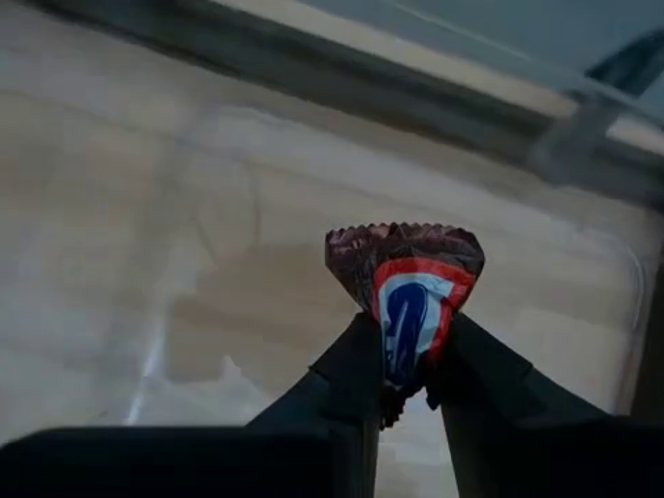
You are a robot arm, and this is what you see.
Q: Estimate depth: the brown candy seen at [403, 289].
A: About 90 millimeters.
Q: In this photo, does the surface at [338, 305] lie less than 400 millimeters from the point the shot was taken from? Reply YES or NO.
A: YES.
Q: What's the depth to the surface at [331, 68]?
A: About 187 millimeters.
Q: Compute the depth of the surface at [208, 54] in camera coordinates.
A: About 188 millimeters.
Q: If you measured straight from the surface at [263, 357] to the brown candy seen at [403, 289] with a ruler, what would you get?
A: About 111 millimeters.
